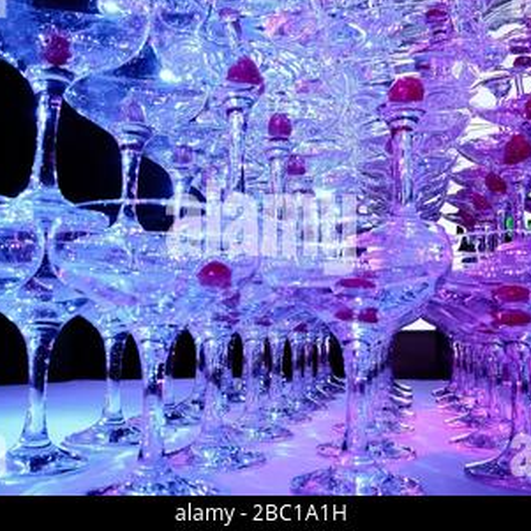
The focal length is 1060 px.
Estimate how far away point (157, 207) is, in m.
0.572
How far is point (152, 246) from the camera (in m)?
0.479
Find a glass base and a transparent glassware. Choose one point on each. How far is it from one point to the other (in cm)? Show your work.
Glass base: pixel (157, 484), depth ≈ 48.5 cm
Transparent glassware: pixel (147, 309), depth ≈ 49.4 cm
Gap across the image ≈ 8.0 cm
Depth gap = 49.4 − 48.5 = 0.9 cm
Total distance = √(gap across the image² + depth gap²) = √(8.0² + 0.9²) = 8.1 cm
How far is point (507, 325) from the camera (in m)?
0.582
